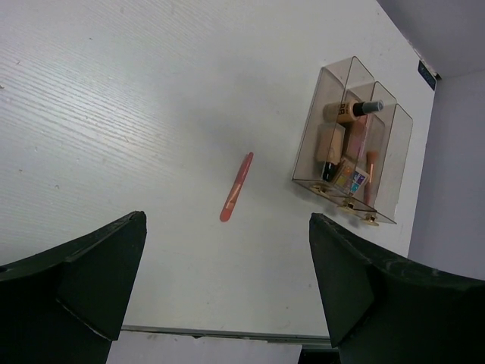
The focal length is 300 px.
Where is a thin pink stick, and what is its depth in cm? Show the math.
Location: (236, 187)
Endpoints: (222, 222), (250, 153)
Apparent size = sqrt((250 - 222)^2 + (222 - 153)^2) = 74 px
Real size: about 10.7 cm
Depth = focal length * real size / apparent size = 300 * 10.7 / 74 = 43.4 cm
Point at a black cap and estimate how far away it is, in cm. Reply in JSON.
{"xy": [361, 108], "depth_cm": 48.9}
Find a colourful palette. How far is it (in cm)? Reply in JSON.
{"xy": [350, 177], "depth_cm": 54.0}
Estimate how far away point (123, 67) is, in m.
0.337
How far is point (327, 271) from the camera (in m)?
0.119
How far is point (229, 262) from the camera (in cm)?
42.8
